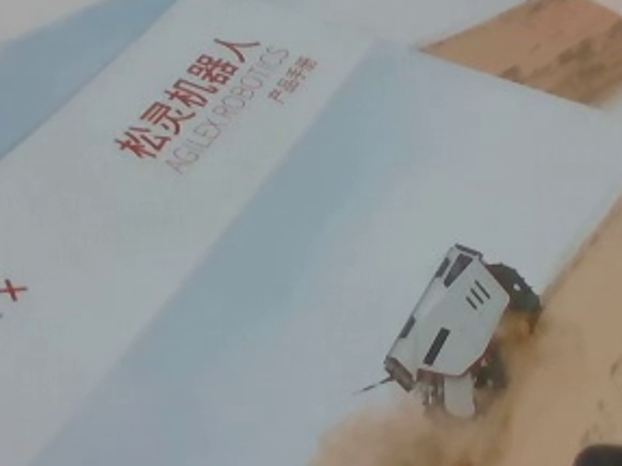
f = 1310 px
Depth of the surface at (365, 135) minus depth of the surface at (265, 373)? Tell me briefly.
About 0.066 m further away.
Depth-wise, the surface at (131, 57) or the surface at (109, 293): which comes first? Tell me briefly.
The closer one is the surface at (109, 293).
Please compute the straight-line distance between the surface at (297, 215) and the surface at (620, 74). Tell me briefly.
My estimate is 0.114 m.
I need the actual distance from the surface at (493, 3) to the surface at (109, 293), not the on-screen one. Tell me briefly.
About 0.171 m apart.
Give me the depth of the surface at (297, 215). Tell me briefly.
Estimated at 0.329 m.
